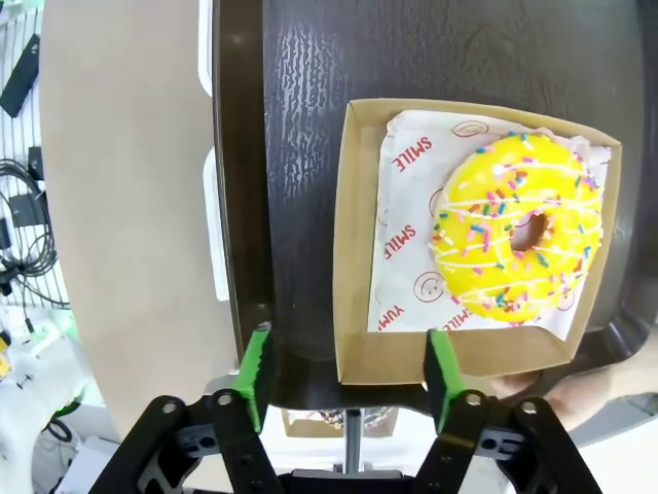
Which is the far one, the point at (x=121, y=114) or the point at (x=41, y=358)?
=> the point at (x=41, y=358)
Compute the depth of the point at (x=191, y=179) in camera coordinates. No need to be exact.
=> 38 centimeters
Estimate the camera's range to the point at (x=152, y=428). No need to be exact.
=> 9 centimeters
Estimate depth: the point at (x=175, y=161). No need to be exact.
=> 38 centimeters
